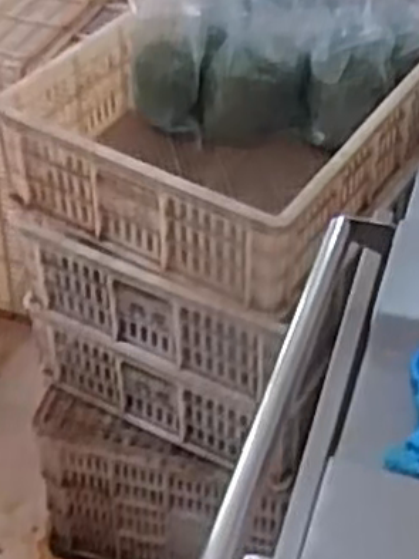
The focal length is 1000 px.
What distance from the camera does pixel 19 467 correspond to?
190.3 centimetres

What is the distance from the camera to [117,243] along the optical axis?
1.388 meters

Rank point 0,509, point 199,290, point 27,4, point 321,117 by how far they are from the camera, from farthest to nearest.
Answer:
point 27,4, point 0,509, point 321,117, point 199,290

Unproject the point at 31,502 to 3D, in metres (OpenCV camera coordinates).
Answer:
(-0.325, 0.406, 1.846)

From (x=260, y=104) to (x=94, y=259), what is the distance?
1.206 ft

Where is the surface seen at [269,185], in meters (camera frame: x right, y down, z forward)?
(0.097, -0.153, 1.619)

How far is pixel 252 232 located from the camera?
121.4cm

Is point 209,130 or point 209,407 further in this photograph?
point 209,130

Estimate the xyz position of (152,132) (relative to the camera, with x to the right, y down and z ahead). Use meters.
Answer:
(-0.092, -0.237, 1.607)

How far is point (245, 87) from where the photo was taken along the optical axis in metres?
1.530

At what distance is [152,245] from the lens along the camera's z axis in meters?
1.356

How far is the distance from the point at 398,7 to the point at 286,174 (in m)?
0.328

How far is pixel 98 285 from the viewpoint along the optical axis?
56.72 inches

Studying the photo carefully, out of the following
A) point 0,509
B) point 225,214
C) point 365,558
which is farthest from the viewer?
point 0,509

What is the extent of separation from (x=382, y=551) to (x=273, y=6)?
1.083m

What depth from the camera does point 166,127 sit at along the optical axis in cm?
158.9

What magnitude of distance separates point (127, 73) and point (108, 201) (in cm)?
38.3

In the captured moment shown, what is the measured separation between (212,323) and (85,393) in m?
0.340

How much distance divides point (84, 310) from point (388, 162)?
50.2cm

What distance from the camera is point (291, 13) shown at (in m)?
1.561

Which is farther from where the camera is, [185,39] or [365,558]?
[185,39]

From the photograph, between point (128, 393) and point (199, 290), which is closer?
point (199, 290)

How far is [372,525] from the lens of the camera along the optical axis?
68.3 cm
